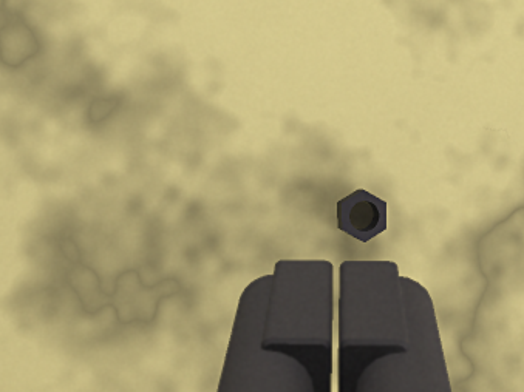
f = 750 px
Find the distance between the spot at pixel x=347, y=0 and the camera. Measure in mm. approx. 212 millimeters
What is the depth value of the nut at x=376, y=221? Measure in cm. approx. 21.1 centimeters
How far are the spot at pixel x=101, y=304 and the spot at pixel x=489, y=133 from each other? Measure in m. approx. 0.120 meters
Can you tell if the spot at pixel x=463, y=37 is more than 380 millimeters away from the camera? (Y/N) N
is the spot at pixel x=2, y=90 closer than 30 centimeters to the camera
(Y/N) Y
